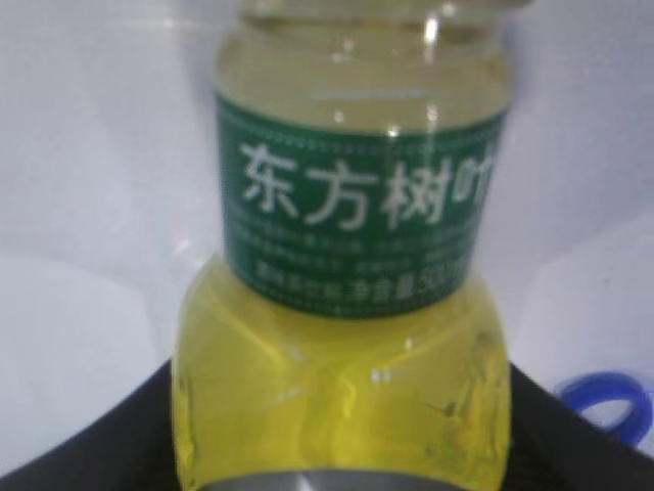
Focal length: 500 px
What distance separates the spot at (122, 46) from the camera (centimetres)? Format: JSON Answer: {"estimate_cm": 9.7}
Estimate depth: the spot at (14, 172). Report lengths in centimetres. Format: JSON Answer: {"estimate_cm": 11.1}
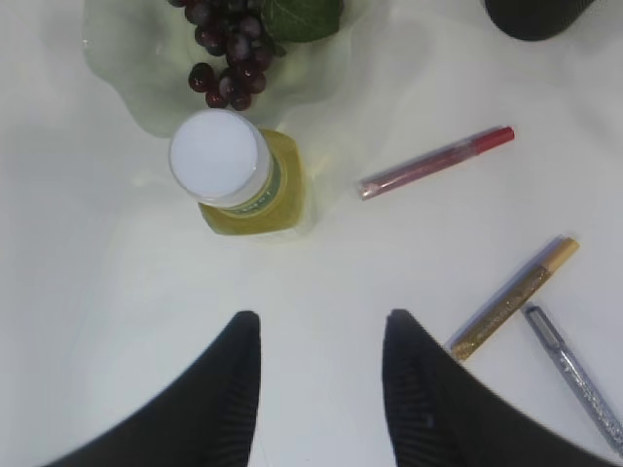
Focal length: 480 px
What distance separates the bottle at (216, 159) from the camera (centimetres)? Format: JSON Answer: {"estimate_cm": 19.6}
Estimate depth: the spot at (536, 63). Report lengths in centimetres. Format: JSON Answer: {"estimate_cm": 39.8}
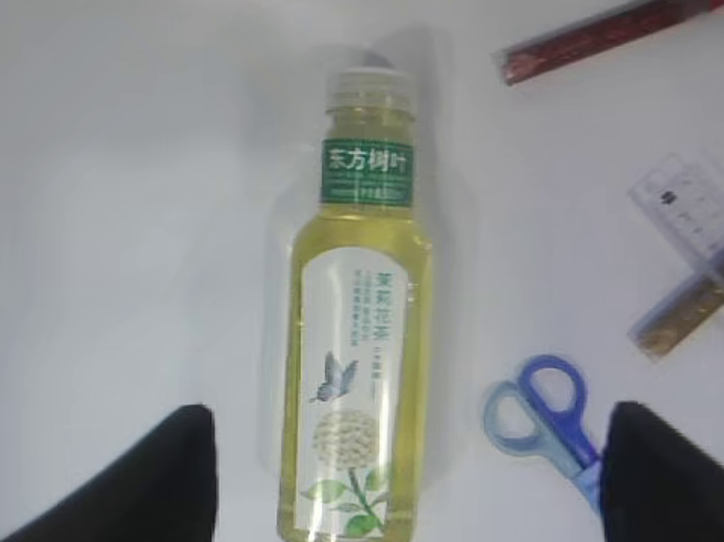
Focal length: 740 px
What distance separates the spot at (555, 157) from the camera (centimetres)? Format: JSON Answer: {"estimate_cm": 35.3}
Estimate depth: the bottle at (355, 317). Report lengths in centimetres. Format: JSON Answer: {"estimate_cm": 30.1}
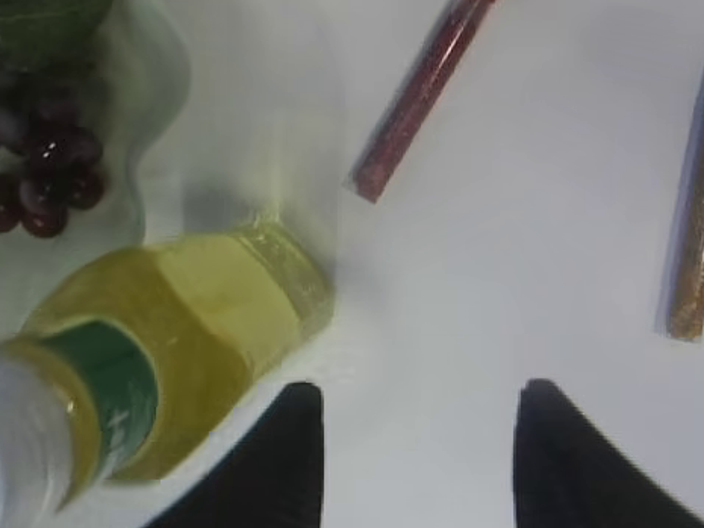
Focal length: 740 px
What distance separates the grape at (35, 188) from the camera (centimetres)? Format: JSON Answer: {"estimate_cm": 31.6}
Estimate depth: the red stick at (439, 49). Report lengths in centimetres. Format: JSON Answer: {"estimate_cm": 31.0}
